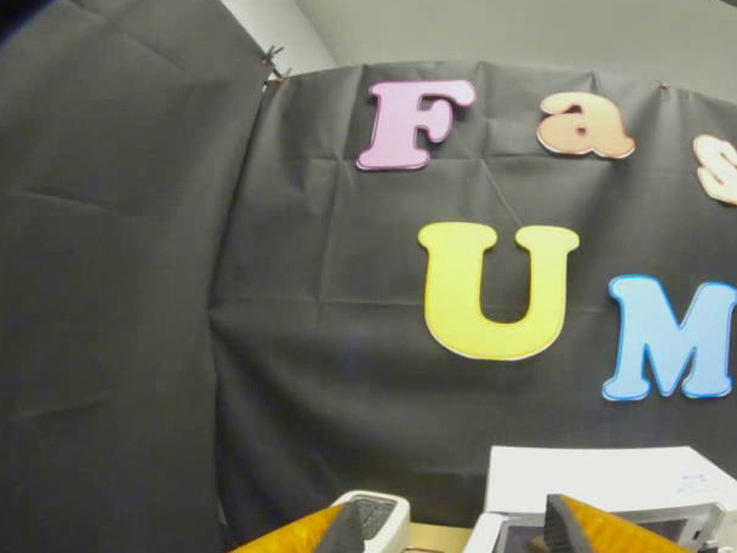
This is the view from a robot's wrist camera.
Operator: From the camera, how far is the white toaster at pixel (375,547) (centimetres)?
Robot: Around 42.6 centimetres.
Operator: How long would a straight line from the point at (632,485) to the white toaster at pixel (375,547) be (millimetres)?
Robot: Roughly 406 millimetres.
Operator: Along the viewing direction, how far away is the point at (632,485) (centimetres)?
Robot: That's 39.8 centimetres.
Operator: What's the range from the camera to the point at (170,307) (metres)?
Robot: That's 0.769 metres.
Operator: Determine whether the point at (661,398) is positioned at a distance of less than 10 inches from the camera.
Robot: no
